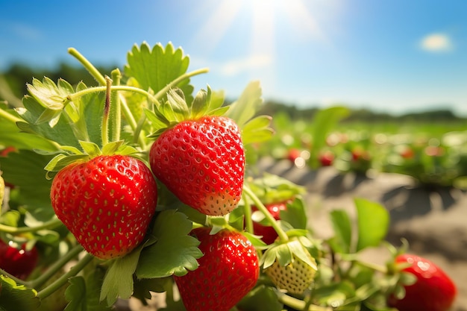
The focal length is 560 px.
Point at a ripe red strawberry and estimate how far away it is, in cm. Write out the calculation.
Pixel: (106, 203)
Opposite edges: (55, 176), (148, 225)
Span in pixels = √((148 − 55)² + (225 − 176)²) = 105 px
Actual span ≈ 3.4 cm
Distance = focal length × actual span / span in pixels = 560 × 3.4 / 105 = 18.1 cm
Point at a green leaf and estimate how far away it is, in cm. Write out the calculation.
Pixel: (158, 67)
Opposite edges: (127, 56), (192, 86)
Span in pixels = √((192 − 127)² + (86 − 56)²) = 72 px
Actual span ≈ 3.0 cm
Distance = focal length × actual span / span in pixels = 560 × 3.0 / 72 = 23.3 cm
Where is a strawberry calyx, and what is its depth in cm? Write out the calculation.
Pixel: (86, 154)
Opposite edges: (44, 168), (133, 147)
Span in pixels = √((133 − 44)² + (168 − 147)²) = 91 px
Actual span ≈ 3.0 cm
Distance = focal length × actual span / span in pixels = 560 × 3.0 / 91 = 18.5 cm
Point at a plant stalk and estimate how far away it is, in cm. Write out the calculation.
Pixel: (266, 214)
Opposite edges: (244, 185), (287, 240)
Span in pixels = √((287 − 244)² + (240 − 185)²) = 70 px
Actual span ≈ 2.6 cm
Distance = focal length × actual span / span in pixels = 560 × 2.6 / 70 = 20.8 cm
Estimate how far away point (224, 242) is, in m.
0.199
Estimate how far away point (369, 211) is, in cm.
30.8
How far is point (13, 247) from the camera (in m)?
0.247
